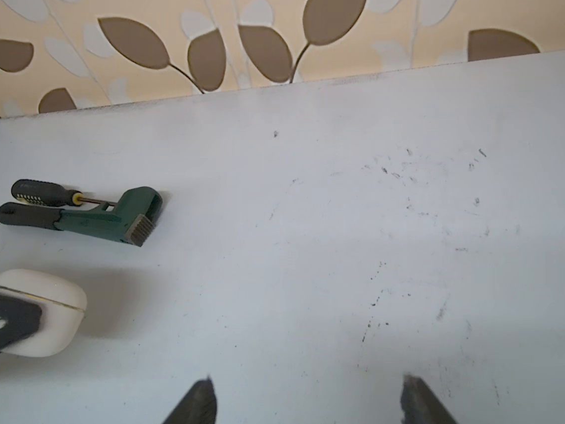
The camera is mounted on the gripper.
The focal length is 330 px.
Q1. If you push the green pipe wrench at column 107, row 219 toward the centre of the photo, on which side of it are you, right or left?
A1. left

Q2. Someone facing the camera is told to glance toward the case at column 45, row 310. With 12 o'clock straight ahead, should they glance nearer 9 o'clock or 3 o'clock?
A2. 3 o'clock

Q3. Would cropping away the right half of this picture keep the green pipe wrench at column 107, row 219 in view?
A3. yes

Q4. If someone looks at this photo as it is, which side, right or left, should they search for the case at column 45, row 310?
A4. left

